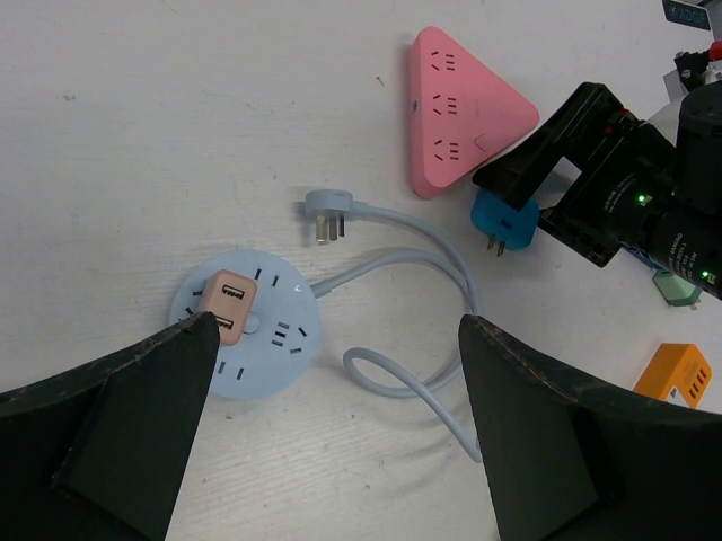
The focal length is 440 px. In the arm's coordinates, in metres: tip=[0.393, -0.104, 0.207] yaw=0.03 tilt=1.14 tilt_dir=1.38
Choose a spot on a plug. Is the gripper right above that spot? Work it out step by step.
Plug: at (510, 225)
Spot straight below the gripper: (243, 345)
Error right in the image ≈ 0.244 m
Error up in the image ≈ 0.117 m
Image right, in the arm's axes = (cos(yaw), sin(yaw)) = (cos(0.03), sin(0.03)) = (1.000, 0.030)
Image up, in the arm's axes = (-sin(yaw), cos(yaw)) = (-0.030, 1.000)
Move = error right · image right + error up · image up = 0.244 · (1.000, 0.030) + 0.117 · (-0.030, 1.000) = (0.240, 0.124) m
Goal = tip + move = (0.393, -0.104) + (0.240, 0.124) = (0.633, 0.020) m
Length of the move = √(0.240² + 0.124²) = 0.270 m
Lined up (within 0.02 m)? 0.270 ≥ 0.02, so no
